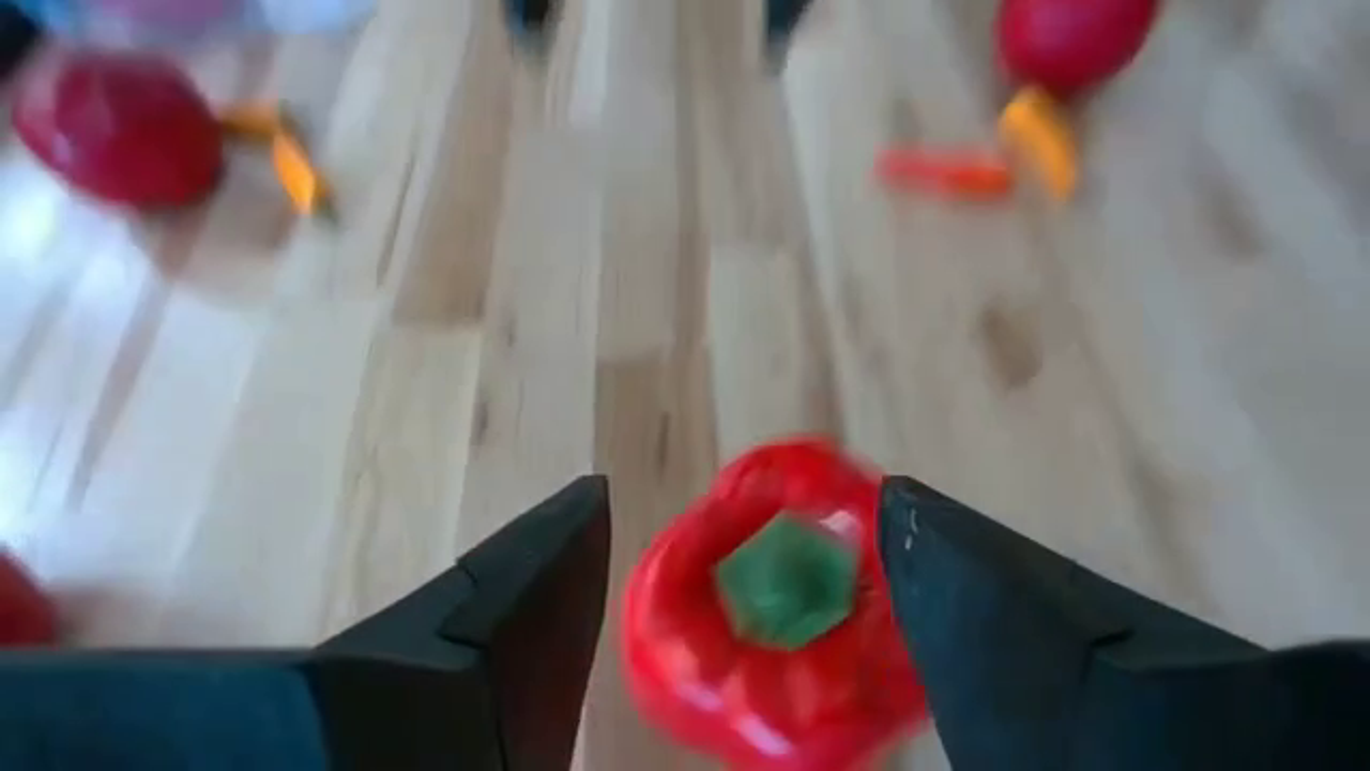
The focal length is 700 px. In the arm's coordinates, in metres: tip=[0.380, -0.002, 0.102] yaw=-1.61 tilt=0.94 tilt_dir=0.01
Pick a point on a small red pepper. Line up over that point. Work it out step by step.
Small red pepper: at (786, 709)
Spot straight below the gripper: (752, 589)
Gap right in the picture ~ 0.006 m
Gap up in the picture ~ -0.022 m
Picture right, in the arm's axes = (cos(yaw), sin(yaw)) = (cos(-1.61), sin(-1.61)) = (-0.039, -0.999)
Picture up, in the arm's axes = (-sin(yaw), cos(yaw)) = (0.999, -0.039)
Move = gap right * picture right + gap up * picture up = 0.006 * (-0.039, -0.999) + (-0.022) * (0.999, -0.039) = (-0.022, -0.005) m
Goal = tip + move = (0.380, -0.002) + (-0.022, -0.005) = (0.358, -0.007) m
Distance to move = sqrt((-0.022)**2 + (-0.005)**2) = 0.023 m
Lined up to begin with (within 0.02 m)? 0.023 >= 0.02, so no
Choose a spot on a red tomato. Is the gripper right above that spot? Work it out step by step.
Red tomato: at (1073, 41)
Spot straight below the gripper: (752, 589)
Gap right in the picture ~ 0.148 m
Gap up in the picture ~ 0.238 m
Picture right, in the arm's axes = (cos(yaw), sin(yaw)) = (cos(-1.61), sin(-1.61)) = (-0.039, -0.999)
Picture up, in the arm's axes = (-sin(yaw), cos(yaw)) = (0.999, -0.039)
Move = gap right * picture right + gap up * picture up = 0.148 * (-0.039, -0.999) + 0.238 * (0.999, -0.039) = (0.232, -0.157) m
Goal = tip + move = (0.380, -0.002) + (0.232, -0.157) = (0.612, -0.159) m
Distance to move = sqrt(0.232**2 + (-0.157)**2) = 0.280 m
Lined up (within 0.02 m)? 0.280 >= 0.02, so no
